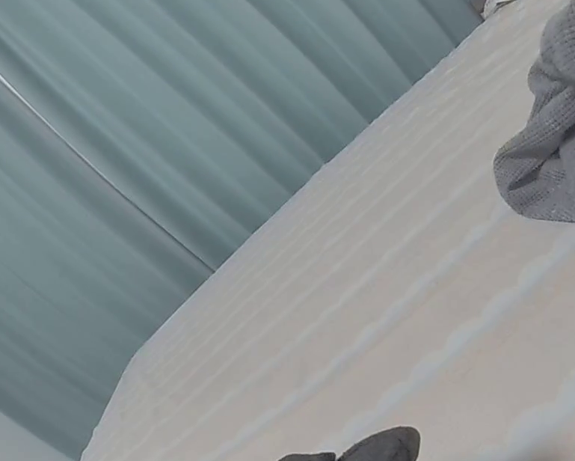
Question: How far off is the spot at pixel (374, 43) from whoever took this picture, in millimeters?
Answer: 1227 millimeters

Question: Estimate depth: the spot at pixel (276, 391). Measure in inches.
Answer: 13.0 inches

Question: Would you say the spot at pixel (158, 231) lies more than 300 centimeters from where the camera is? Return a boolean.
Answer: false

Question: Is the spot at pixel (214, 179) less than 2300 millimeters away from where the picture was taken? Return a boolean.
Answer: true

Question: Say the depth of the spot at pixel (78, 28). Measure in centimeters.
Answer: 122.9 centimeters

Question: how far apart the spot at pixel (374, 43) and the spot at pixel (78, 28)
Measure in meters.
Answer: 1.022 meters

